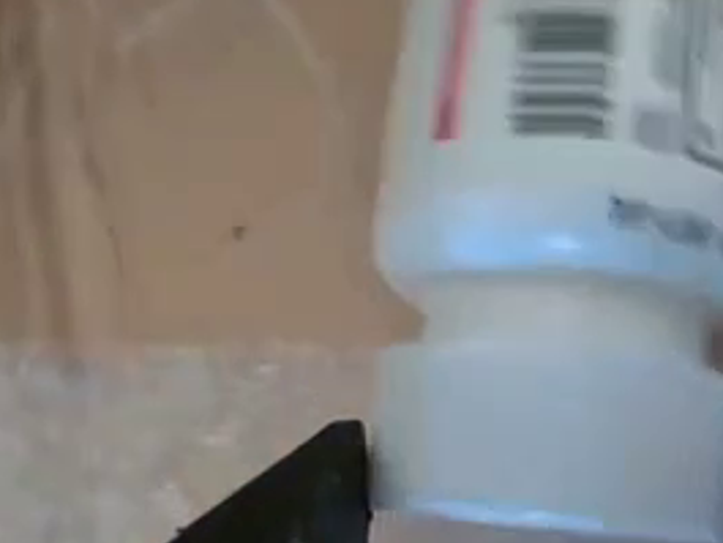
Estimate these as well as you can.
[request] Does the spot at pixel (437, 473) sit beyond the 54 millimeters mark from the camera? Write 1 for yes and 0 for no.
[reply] 1
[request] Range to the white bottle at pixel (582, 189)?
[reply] 88 millimeters.
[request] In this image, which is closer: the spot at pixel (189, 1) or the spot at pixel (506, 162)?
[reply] The spot at pixel (506, 162).
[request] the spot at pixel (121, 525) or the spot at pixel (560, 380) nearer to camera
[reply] The spot at pixel (560, 380).
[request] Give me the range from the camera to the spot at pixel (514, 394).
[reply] 89 millimeters.
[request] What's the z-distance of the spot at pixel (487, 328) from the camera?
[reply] 94 millimeters.
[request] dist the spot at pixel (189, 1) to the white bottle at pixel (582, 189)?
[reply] 100 millimeters.
